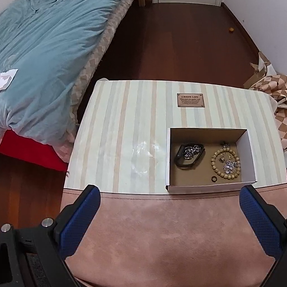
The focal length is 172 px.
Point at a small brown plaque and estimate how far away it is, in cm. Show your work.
Location: (191, 100)
Opposite edges: (177, 100), (203, 100)
Apparent span = 203 - 177 = 26 px
True span: about 7.5 cm
Depth = focal length * true span / apparent span = 172 * 7.5 / 26 = 49.6 cm
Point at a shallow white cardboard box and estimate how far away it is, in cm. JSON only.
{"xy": [249, 153], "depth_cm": 33.5}
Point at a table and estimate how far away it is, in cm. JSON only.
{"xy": [123, 137], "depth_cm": 42.0}
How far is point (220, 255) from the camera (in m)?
0.295
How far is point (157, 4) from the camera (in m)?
1.774
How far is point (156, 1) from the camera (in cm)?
177.8
